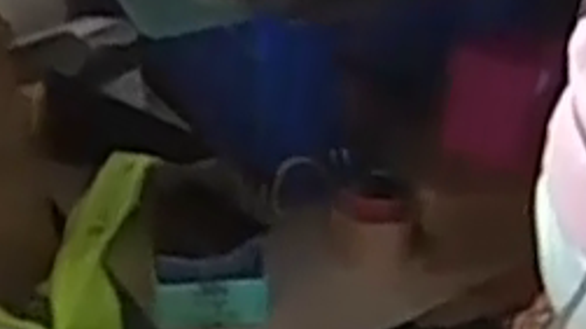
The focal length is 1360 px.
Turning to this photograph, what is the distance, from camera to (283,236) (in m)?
1.66

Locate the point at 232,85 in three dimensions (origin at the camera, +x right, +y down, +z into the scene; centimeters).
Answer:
(-7.9, -10.2, 176.2)

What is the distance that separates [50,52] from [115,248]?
50.8cm

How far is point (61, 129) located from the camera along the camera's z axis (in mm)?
1996

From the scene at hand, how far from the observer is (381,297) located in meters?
1.68

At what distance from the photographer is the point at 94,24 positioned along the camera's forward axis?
2366 mm

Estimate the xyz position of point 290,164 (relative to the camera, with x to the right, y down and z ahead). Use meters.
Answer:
(-0.003, 0.000, 1.895)

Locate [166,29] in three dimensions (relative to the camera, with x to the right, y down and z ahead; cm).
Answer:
(-15.3, -16.4, 165.4)

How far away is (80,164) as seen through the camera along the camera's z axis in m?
2.05

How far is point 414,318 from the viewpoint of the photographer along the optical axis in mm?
1644

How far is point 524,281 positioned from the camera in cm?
166.3

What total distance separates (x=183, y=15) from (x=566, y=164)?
81.0 centimetres

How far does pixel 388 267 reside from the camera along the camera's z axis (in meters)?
1.71

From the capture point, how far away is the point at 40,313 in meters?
1.75
